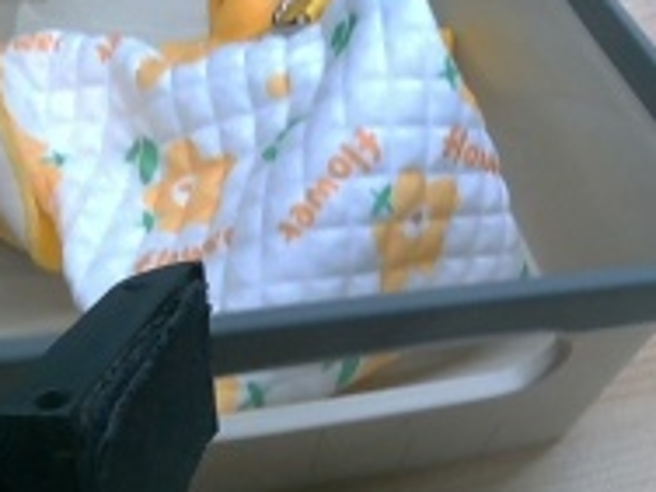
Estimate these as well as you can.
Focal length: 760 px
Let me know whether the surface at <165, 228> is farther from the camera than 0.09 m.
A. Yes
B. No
A. Yes
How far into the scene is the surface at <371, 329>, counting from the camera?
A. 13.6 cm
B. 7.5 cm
A. 13.6 cm
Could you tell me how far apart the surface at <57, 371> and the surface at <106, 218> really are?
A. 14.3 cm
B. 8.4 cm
A. 14.3 cm
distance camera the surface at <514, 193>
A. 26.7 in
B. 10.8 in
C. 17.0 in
B. 10.8 in
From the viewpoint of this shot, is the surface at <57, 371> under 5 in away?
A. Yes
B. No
A. Yes
